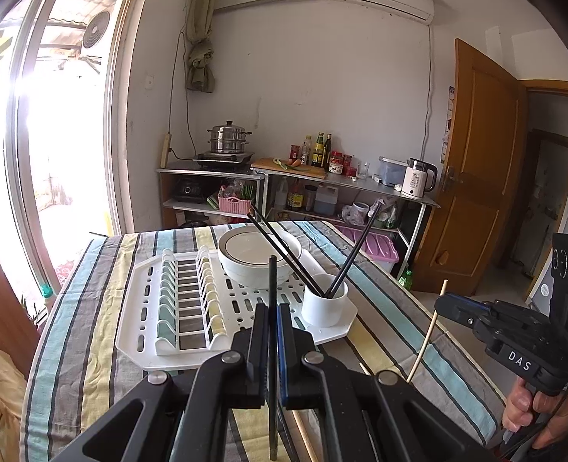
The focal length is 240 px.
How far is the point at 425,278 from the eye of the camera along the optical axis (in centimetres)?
159.9

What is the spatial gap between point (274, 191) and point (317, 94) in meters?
0.81

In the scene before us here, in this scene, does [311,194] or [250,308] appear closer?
[250,308]

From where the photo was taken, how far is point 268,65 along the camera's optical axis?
1.48m

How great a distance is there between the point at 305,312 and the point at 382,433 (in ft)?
1.07

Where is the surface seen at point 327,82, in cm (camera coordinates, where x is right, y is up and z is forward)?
(33.2, 110.2, 149.3)

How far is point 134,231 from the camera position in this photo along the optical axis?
50.99 inches

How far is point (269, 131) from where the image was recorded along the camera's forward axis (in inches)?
66.67

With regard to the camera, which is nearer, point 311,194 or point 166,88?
point 166,88

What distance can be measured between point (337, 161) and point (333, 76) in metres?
0.67

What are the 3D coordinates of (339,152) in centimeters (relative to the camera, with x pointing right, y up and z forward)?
(41.3, 58.7, 166.9)

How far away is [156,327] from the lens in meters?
0.31

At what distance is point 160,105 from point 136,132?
0.854 feet

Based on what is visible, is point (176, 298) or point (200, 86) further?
point (200, 86)

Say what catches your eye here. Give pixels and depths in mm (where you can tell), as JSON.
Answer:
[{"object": "table", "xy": [83, 365]}, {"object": "white cup", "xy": [323, 305], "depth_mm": 336}, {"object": "white bowl", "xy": [259, 255], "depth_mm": 452}, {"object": "wooden door", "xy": [481, 179]}, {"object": "black chopstick", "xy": [272, 287], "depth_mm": 139}, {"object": "white dish rack", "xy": [152, 327], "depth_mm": 305}]

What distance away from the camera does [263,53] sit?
1.44 meters

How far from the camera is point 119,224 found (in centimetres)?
122.8

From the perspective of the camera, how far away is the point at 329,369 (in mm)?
70
